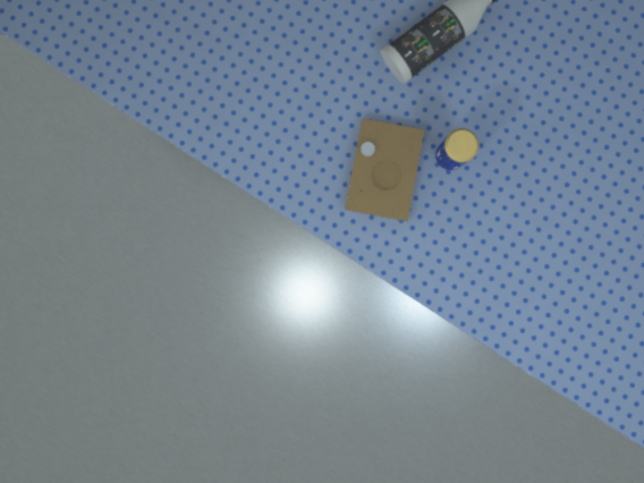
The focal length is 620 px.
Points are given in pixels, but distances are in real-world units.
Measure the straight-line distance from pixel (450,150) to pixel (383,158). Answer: 0.15 m
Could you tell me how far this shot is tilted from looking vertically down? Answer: 4°
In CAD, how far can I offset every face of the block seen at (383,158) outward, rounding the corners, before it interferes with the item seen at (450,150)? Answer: 0.03 m
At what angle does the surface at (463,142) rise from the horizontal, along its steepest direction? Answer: 0°
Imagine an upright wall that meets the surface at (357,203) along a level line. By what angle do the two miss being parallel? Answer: 90°
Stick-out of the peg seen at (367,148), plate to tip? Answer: 0.01 m
